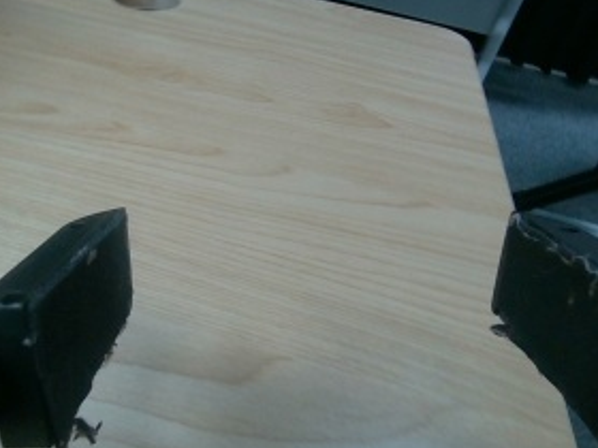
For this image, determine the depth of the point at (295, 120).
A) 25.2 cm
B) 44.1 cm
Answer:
A)
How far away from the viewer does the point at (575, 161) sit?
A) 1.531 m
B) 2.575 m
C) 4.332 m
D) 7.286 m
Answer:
A)
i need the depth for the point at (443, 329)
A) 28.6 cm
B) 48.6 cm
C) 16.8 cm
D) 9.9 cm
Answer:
C)
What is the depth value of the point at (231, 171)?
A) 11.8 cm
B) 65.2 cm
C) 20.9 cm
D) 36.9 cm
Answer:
C)
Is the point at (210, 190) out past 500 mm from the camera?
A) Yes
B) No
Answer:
B)
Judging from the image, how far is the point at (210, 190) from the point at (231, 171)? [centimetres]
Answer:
1.7 cm
